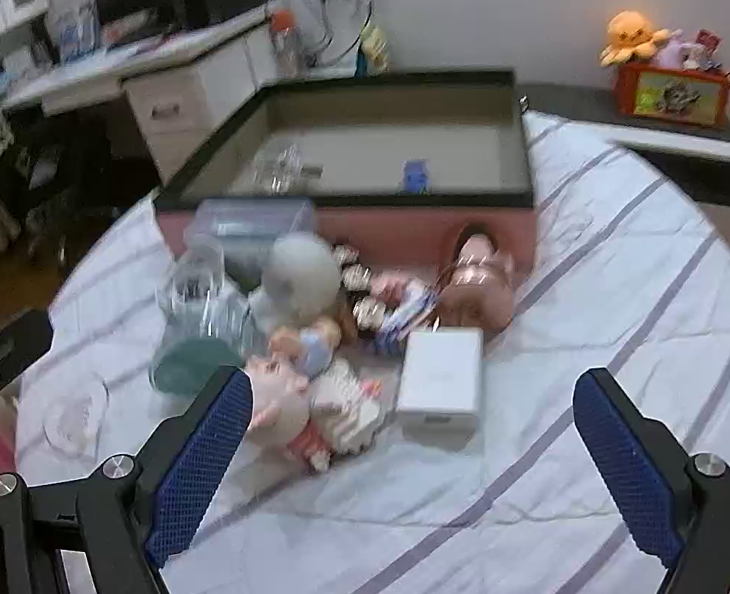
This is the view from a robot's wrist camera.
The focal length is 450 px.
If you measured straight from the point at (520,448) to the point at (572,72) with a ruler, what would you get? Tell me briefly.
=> ~1.370 m
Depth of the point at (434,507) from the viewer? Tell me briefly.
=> Estimated at 0.189 m.
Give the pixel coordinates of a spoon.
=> I can't see the spoon here.
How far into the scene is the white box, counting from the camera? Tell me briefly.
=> About 0.216 m.
